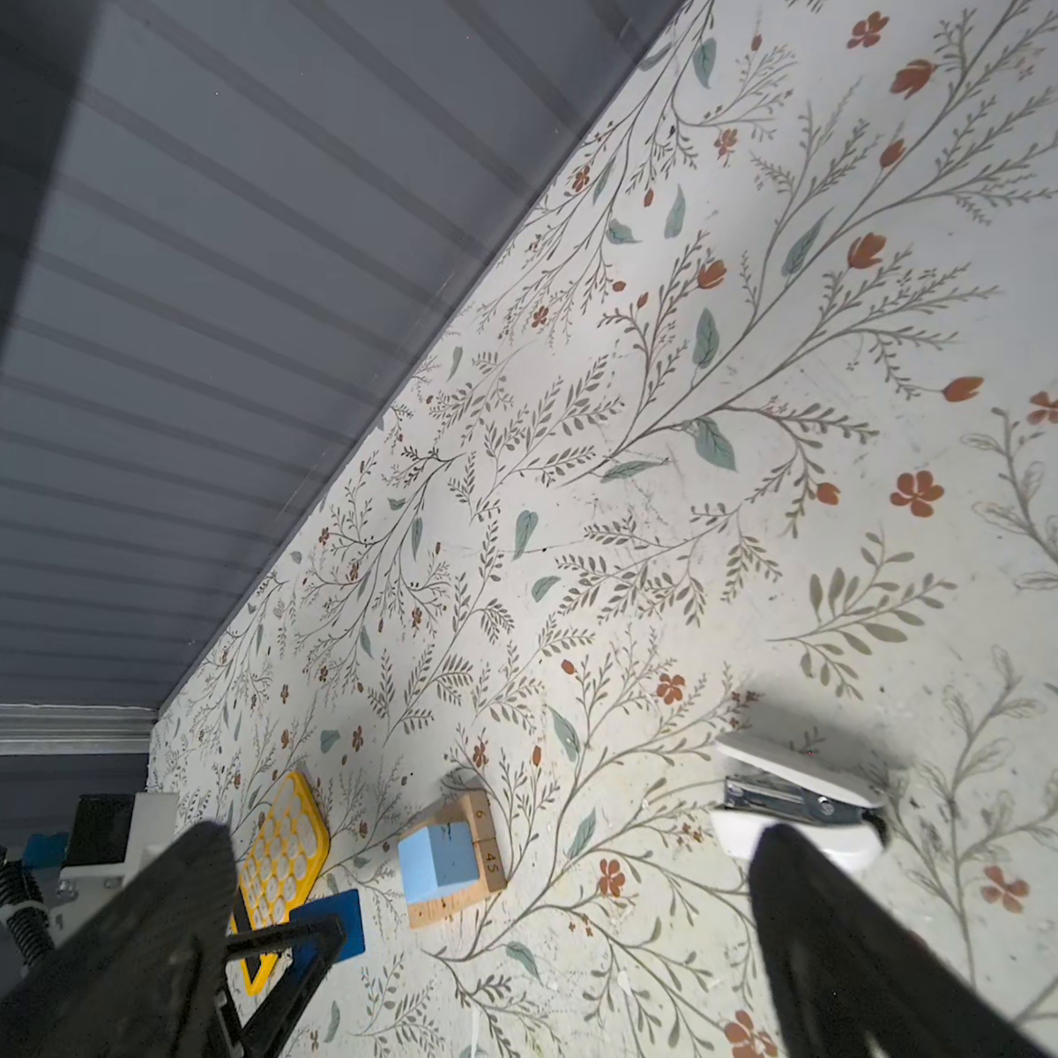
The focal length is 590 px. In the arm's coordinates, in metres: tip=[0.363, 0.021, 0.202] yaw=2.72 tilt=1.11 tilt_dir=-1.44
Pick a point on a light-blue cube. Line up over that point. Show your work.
Light-blue cube: pixel (438, 853)
Where the gripper would land: (849, 813)
Gap right in the image ~ -0.204 m
Gap up in the image ~ -0.022 m
Image right, in the arm's axes = (cos(yaw), sin(yaw)) = (cos(2.72), sin(2.72)) = (-0.912, 0.409)
Image up, in the arm's axes = (-sin(yaw), cos(yaw)) = (-0.409, -0.912)
Move = gap right * image right + gap up * image up = -0.204 * (-0.912, 0.409) + (-0.022) * (-0.409, -0.912) = (0.195, -0.063) m
New position = tip + move = (0.363, 0.021) + (0.195, -0.063) = (0.558, -0.042) m
Distance to move = sqrt(0.195**2 + (-0.063)**2) = 0.205 m
Lined up already (within 0.02 m)? 0.205 >= 0.02, so no
